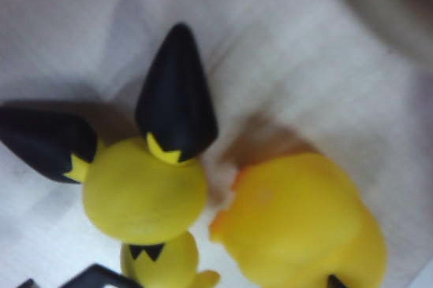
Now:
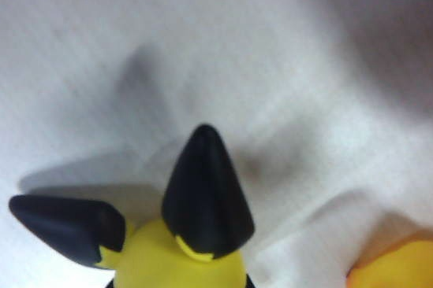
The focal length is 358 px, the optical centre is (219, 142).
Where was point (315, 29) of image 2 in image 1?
out of view
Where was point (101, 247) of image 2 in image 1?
moved
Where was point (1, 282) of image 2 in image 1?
out of view
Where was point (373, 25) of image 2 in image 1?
out of view
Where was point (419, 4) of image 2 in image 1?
out of view
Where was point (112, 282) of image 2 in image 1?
on the gripper
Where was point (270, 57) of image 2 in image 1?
out of view
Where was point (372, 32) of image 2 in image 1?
out of view
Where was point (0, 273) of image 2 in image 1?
out of view
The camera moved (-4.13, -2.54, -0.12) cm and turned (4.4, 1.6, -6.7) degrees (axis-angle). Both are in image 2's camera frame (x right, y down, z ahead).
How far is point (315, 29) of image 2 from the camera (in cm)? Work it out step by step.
In image 1: out of view, so can't triangulate
Estimated depth ≈ 8.7 cm
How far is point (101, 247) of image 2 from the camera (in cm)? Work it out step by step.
In image 1: it moved, so can't triangulate
Estimated depth ≈ 8.9 cm
